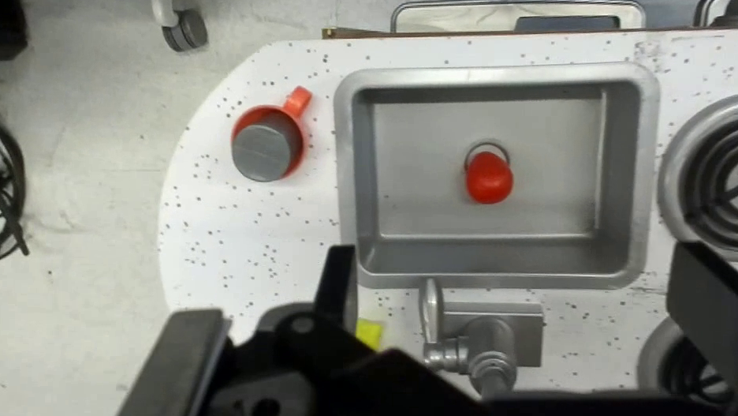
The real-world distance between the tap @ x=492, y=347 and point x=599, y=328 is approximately 0.12 m.
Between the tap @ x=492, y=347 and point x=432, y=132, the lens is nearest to the tap @ x=492, y=347.
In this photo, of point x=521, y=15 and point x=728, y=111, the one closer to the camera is point x=728, y=111.
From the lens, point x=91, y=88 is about 1.10 m away.
